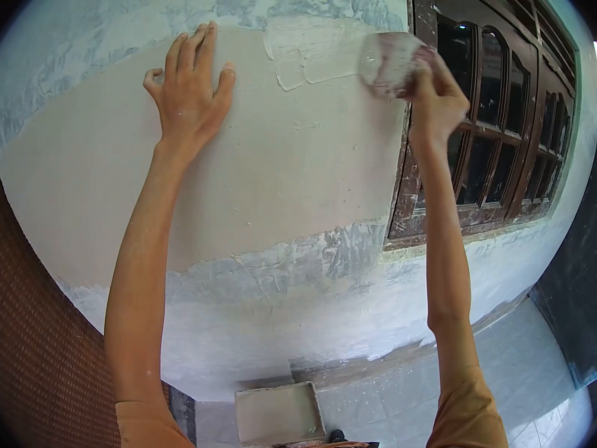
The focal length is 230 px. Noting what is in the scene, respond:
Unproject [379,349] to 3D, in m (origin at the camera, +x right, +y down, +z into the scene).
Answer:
(0.352, 0.543, 0.840)

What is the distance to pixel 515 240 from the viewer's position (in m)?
0.580

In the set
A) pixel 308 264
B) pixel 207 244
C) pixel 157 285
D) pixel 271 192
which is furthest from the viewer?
pixel 308 264

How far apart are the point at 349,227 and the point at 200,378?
95.9 centimetres

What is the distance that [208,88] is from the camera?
208 millimetres

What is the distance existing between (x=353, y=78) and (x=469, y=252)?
578mm

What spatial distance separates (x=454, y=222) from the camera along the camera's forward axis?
23.1cm

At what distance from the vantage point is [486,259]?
0.586 meters

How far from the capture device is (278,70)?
9.59 inches

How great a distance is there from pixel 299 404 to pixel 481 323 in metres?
1.324

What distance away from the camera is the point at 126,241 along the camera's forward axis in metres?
0.173

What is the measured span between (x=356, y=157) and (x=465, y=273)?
0.230 meters

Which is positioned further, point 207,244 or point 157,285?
point 207,244

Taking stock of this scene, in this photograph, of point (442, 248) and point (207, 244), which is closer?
point (442, 248)

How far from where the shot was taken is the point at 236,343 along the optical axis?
2.000 ft

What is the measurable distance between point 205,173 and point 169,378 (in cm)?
102.7

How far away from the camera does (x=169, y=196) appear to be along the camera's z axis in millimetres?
197

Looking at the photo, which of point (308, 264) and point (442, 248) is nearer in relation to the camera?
point (442, 248)

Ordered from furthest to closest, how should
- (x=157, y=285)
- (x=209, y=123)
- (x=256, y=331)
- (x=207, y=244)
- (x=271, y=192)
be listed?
(x=256, y=331) > (x=207, y=244) > (x=271, y=192) > (x=209, y=123) > (x=157, y=285)

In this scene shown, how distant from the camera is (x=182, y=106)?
0.205 meters

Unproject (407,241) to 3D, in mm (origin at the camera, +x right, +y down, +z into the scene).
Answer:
(259, 41, 503)

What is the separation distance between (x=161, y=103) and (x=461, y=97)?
0.351 metres

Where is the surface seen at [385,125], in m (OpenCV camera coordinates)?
(0.131, -0.149, 0.306)
